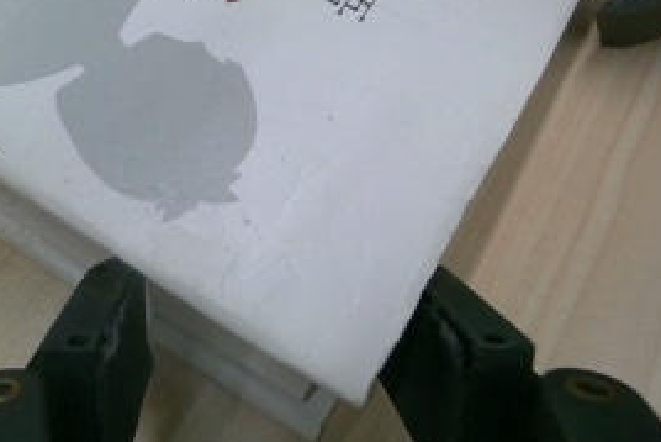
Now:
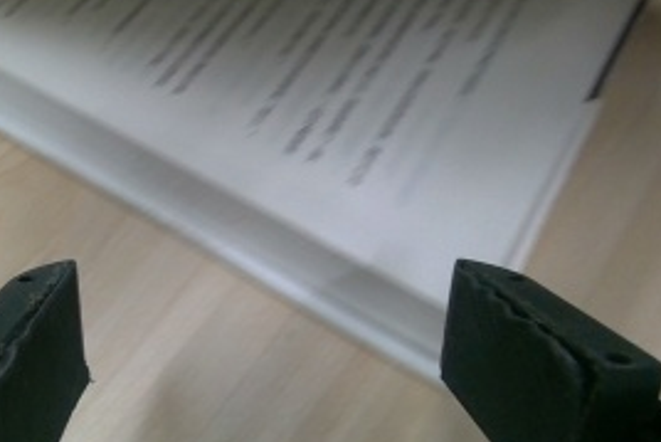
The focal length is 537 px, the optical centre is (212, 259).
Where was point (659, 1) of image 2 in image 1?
out of view
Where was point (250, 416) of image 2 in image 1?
hidden
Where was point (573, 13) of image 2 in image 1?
out of view
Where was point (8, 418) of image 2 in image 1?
on the gripper
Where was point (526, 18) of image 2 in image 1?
out of view
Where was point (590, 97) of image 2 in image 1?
hidden
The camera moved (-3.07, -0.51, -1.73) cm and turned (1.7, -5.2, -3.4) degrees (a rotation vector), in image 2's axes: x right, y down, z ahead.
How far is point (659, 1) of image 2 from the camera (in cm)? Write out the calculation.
Same point in image 1: out of view, so can't triangulate
Depth ≈ 17.0 cm
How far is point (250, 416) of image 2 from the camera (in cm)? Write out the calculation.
Same point in image 1: hidden, so can't triangulate
Depth ≈ 13.4 cm
